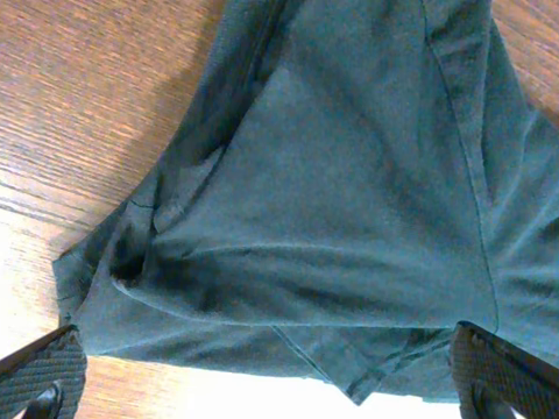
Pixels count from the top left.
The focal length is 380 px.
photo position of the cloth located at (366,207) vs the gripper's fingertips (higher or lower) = higher
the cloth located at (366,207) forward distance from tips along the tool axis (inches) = 4.3
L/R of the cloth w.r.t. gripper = right
